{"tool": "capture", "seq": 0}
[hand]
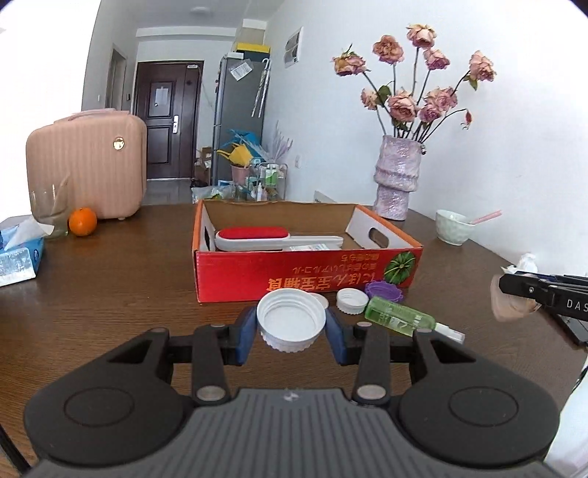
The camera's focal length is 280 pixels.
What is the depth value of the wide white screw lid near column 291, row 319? 148 millimetres
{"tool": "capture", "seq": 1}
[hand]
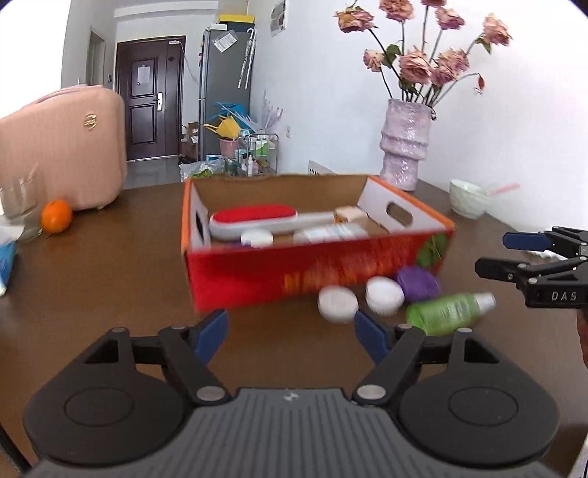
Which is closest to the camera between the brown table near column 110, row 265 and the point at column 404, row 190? the brown table near column 110, row 265
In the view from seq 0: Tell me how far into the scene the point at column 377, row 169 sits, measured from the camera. 758 millimetres
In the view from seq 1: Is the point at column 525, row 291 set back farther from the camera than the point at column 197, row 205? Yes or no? no
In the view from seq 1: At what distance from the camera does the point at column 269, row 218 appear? 385 millimetres
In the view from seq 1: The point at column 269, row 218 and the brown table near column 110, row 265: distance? 228 millimetres
